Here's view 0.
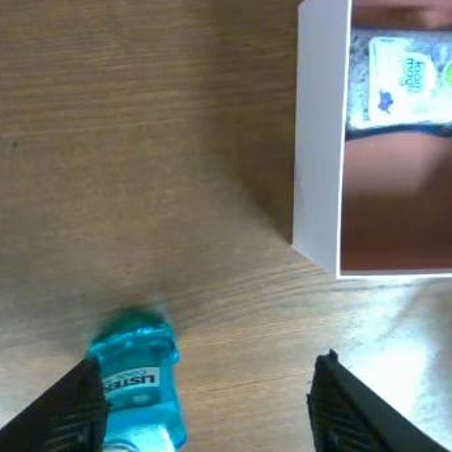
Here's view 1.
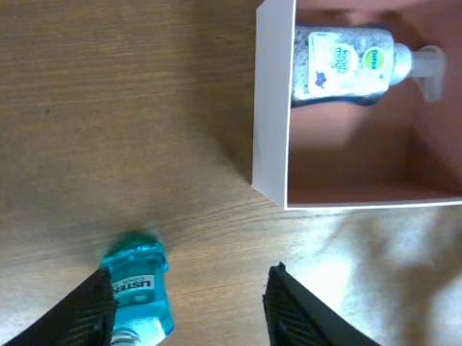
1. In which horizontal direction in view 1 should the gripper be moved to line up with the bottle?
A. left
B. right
B. right
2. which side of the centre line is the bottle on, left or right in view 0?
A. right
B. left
A. right
